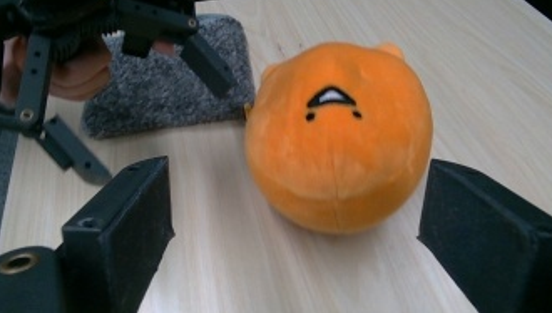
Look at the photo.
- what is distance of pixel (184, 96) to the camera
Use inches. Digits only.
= 12.7
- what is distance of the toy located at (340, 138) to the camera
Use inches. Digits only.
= 7.7
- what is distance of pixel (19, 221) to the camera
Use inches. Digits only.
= 10.4
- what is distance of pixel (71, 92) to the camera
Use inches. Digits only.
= 9.0
